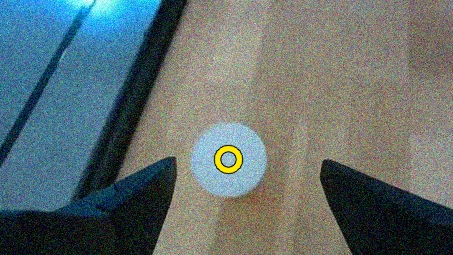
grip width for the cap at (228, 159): 4.4 centimeters.
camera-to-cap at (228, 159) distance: 13.3 centimeters.
